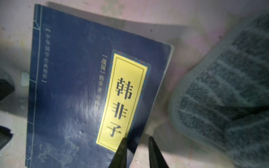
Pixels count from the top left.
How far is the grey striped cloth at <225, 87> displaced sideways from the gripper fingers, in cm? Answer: right by 7 cm
